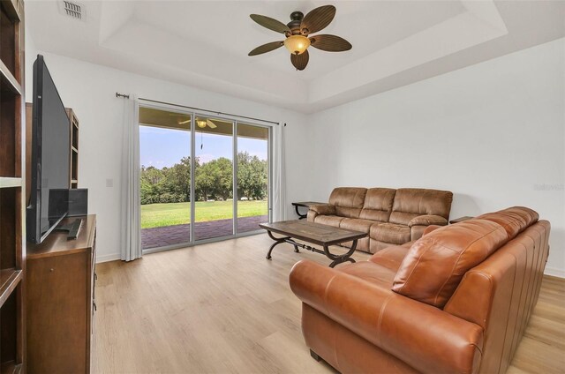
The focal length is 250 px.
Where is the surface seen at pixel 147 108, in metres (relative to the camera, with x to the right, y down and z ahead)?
(-2.06, -1.20, 3.87)

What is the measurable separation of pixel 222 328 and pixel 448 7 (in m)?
3.94

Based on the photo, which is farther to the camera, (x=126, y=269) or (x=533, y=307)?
(x=126, y=269)

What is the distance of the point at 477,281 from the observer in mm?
867

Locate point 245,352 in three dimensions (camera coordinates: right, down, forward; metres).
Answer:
(-0.24, 1.06, 1.62)

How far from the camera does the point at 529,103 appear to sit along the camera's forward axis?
3025mm

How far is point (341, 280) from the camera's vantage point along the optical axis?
4.04 feet

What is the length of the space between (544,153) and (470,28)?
5.49 ft

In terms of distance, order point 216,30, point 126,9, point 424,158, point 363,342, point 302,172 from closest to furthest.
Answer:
1. point 363,342
2. point 126,9
3. point 216,30
4. point 424,158
5. point 302,172

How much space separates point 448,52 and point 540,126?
1.37m

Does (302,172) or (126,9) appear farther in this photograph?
(302,172)

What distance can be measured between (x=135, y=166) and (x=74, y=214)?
1.05 meters

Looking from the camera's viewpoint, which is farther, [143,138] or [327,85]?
[327,85]

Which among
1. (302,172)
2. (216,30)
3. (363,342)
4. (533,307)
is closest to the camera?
(363,342)

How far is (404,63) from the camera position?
353cm

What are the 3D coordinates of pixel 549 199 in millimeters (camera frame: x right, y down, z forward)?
(3070, 147, 2904)

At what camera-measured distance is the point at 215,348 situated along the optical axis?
5.45ft

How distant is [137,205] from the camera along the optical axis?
351 cm

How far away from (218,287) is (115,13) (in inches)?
120

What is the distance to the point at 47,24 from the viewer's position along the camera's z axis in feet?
8.32

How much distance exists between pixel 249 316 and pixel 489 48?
3950 mm

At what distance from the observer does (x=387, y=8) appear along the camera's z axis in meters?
2.83

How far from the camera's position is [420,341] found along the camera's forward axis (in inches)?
35.3
